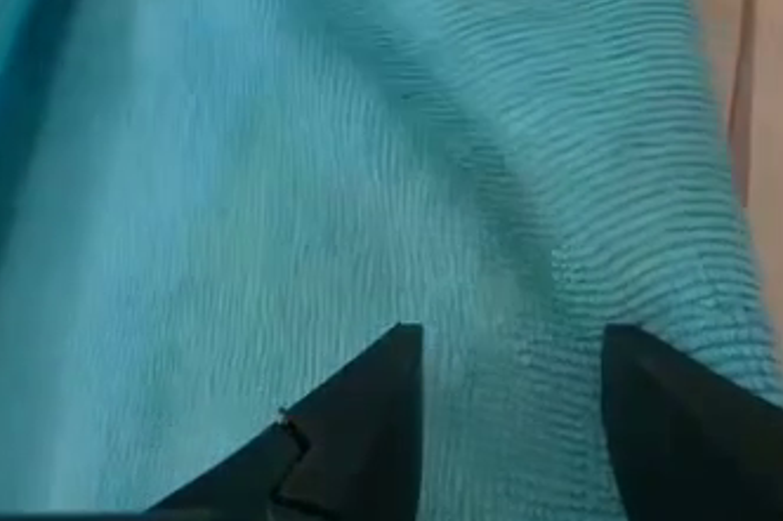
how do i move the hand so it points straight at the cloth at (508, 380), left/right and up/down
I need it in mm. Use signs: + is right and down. [-1, 5]
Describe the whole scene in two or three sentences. A teal, finely ribbed cloth fills most of the view, with soft folds running across it. Two dark gripper fingers reach in from the bottom edge, and a strip of light brown surface shows at the right.
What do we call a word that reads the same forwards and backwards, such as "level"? Such a word is called a palindrome.
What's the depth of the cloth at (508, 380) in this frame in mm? 112
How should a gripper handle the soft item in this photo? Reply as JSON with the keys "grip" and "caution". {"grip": "pinch a raised fold gently between the fingers", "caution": "avoid snagging or pulling the ribbed fabric"}
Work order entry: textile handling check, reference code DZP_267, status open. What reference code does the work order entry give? DZP_267
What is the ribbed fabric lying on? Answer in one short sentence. The fabric is lying on a light brown surface that looks like wood.
